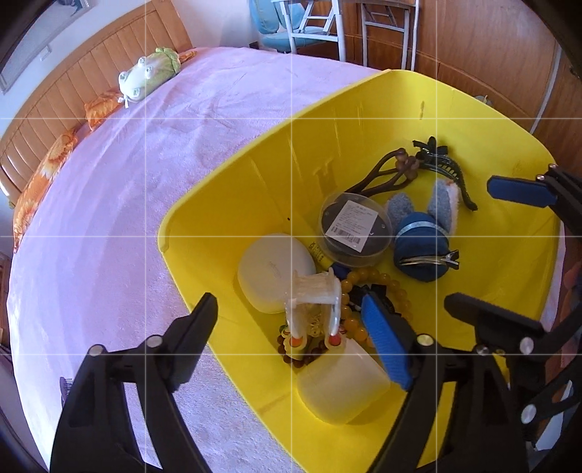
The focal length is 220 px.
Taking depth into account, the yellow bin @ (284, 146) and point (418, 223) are 136 millimeters apart.
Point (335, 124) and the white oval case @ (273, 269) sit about 161 millimeters from each other.
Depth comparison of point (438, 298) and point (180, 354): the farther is point (438, 298).
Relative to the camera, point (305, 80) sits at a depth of 428 millimeters.
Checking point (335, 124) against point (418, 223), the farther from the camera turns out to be point (335, 124).
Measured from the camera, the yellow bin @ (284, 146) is 185 millimeters away.
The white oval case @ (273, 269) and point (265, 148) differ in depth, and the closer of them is point (265, 148).
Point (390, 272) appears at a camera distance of 201 millimeters.
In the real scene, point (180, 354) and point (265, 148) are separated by 160 millimeters, point to point.
